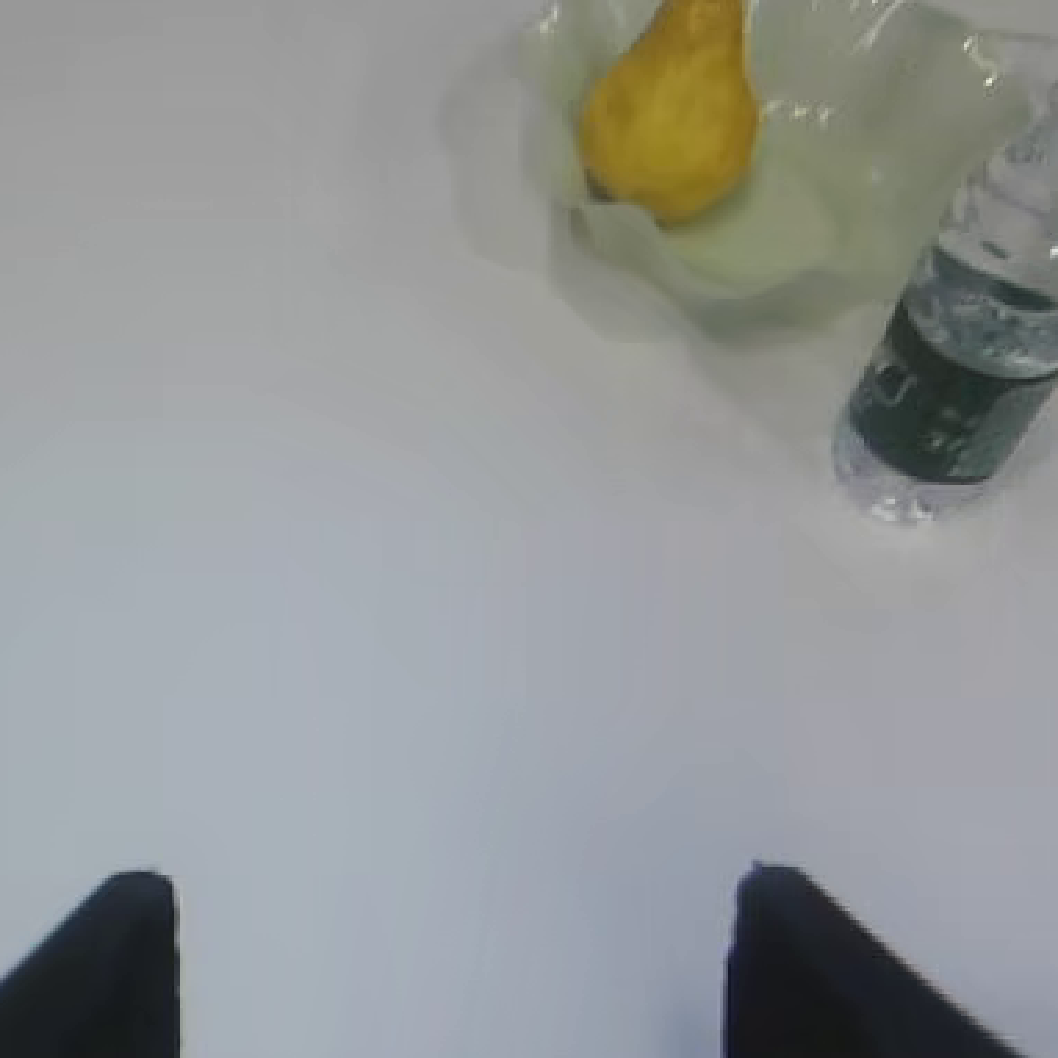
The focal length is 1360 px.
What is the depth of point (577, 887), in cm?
40.9
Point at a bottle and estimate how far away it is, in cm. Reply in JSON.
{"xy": [1003, 300], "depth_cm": 41.5}
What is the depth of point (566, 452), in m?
0.506
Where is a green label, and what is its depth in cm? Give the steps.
Pixel: (943, 419)
Edge pixels: (871, 365), (1016, 440)
Apparent size = √((1016 - 871)² + (440 - 365)²) = 163 px
Real size ≈ 5.4 cm
Distance = focal length × real size / apparent size = 1360 × 5.4 / 163 = 45.1 cm
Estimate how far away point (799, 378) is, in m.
0.538
